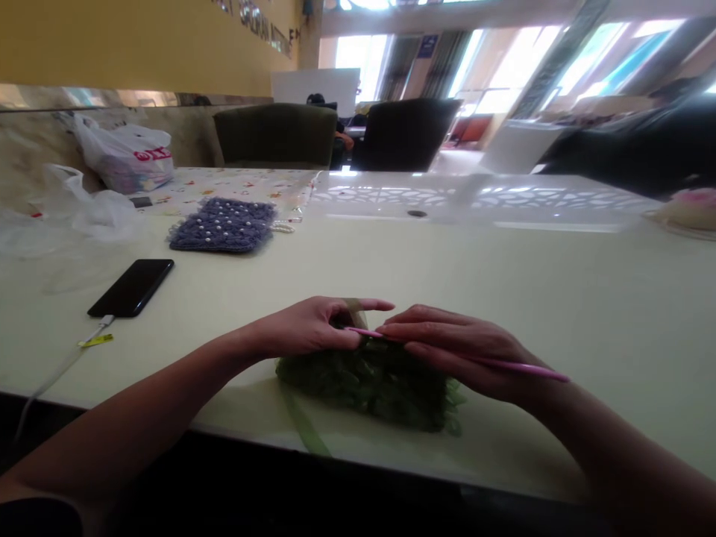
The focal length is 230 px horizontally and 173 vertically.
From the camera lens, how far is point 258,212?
0.570m

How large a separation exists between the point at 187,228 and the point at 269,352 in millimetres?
454

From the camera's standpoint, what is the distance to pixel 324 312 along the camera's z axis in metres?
0.218

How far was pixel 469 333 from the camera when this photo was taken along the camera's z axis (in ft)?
0.656

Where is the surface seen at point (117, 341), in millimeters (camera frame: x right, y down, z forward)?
(-333, 138, 242)

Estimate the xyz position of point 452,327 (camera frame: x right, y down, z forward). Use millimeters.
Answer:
(67, 61, 206)

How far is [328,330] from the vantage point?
0.676 feet

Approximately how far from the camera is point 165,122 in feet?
2.965

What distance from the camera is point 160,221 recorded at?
20.40 inches

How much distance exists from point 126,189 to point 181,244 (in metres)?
0.573

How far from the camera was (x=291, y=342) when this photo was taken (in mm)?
190

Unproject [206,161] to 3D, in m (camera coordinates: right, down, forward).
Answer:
(-1.007, -0.972, 1.379)

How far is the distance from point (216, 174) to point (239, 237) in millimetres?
830

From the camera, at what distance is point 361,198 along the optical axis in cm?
544.8

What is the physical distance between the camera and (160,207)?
59.2cm
